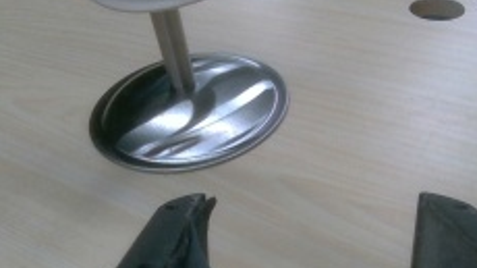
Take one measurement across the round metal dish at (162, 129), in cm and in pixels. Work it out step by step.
True size ≈ 14.2 cm
Opposite edges: (92, 133), (285, 93)
Apparent size = √((285 - 92)² + (133 - 93)²) = 197 px
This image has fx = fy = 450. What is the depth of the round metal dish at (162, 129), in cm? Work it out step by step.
Depth = focal length × true size / apparent size = 450 × 14.2 / 197 = 32.4 cm
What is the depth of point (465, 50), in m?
0.36
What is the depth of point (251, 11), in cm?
44.0
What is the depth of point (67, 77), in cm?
38.6
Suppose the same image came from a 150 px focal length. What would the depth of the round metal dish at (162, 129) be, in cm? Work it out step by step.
Depth = focal length × true size / apparent size = 150 × 14.2 / 197 = 10.8 cm
